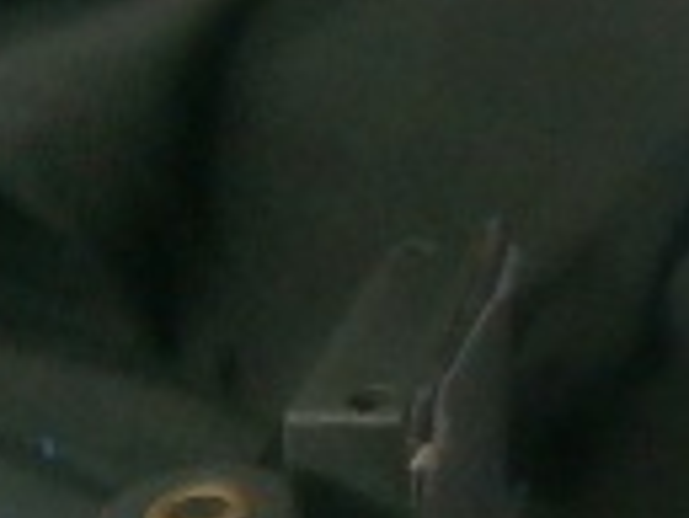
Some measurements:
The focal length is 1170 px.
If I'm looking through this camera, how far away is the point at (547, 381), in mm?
Roughly 119 mm.

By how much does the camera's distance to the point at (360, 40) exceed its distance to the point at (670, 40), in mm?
Roughly 21 mm.

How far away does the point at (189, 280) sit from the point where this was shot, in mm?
Roughly 149 mm.

